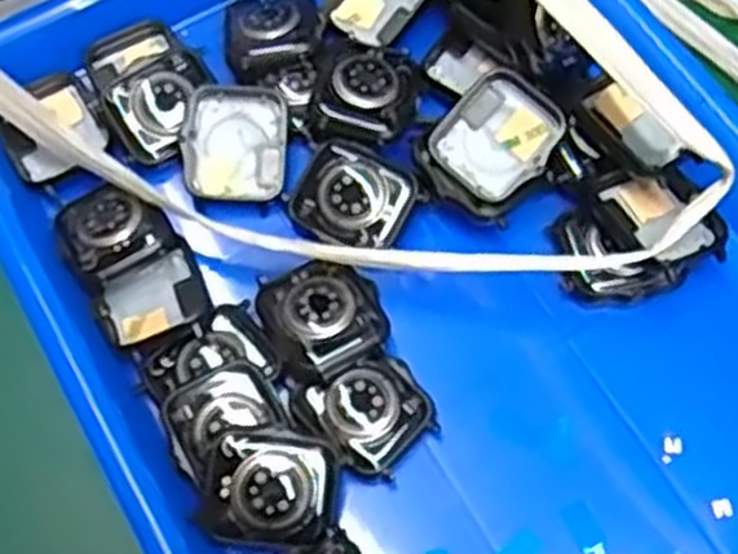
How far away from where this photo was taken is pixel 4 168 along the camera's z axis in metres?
0.39

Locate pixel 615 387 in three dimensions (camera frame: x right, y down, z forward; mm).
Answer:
(85, 38, 356)

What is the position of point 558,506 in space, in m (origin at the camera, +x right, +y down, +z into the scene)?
(0.063, 0.076, 0.340)

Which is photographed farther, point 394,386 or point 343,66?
point 343,66

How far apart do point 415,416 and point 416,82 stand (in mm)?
127

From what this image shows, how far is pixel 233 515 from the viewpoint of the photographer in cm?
32.5

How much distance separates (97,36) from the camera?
405mm

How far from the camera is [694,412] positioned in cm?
35.1

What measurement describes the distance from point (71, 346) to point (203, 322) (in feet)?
0.15

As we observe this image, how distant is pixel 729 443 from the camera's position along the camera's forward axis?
0.35 m

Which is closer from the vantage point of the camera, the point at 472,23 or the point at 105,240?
the point at 105,240

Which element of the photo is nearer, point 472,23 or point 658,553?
point 658,553

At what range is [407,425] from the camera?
0.34 meters

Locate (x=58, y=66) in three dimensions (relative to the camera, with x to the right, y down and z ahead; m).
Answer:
(-0.120, -0.081, 0.403)

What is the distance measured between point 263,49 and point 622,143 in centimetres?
13.8

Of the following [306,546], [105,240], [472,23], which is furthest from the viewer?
[472,23]

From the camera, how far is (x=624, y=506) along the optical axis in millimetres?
339

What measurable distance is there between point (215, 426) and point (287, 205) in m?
0.09

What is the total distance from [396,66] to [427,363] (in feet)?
0.37

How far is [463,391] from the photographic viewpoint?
359mm

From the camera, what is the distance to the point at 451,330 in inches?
14.52

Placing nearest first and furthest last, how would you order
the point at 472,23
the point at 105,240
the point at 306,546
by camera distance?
the point at 306,546 < the point at 105,240 < the point at 472,23

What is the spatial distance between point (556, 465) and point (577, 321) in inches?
2.05
